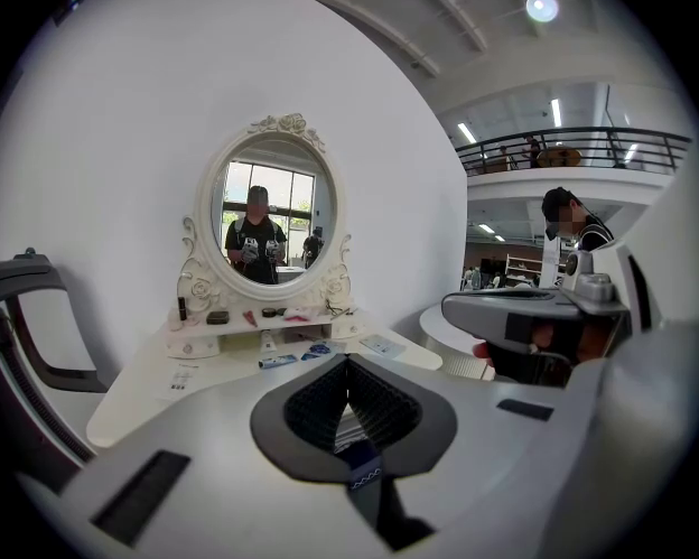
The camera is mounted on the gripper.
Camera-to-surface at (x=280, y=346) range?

52.6 cm.

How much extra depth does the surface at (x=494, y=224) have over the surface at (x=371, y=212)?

316.3 cm.

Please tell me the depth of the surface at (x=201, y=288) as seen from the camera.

43.4 cm.

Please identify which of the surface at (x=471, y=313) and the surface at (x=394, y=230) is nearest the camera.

The surface at (x=471, y=313).

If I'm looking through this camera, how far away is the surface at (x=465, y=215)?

140.9 cm.

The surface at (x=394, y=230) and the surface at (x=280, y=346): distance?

74.9 cm.

